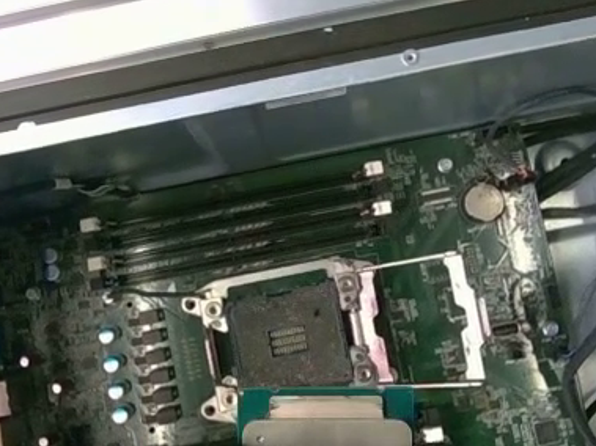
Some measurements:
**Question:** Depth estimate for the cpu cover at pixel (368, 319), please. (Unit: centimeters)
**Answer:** About 31.5 cm.

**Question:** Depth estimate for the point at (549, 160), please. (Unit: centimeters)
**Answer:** About 34.8 cm.

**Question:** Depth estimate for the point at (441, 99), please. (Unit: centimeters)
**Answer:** About 26.4 cm.

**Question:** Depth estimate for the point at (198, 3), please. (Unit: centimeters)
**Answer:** About 36.7 cm.

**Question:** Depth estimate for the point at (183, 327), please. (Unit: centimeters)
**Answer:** About 32.5 cm.

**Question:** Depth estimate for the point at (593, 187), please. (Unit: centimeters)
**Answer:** About 34.8 cm.

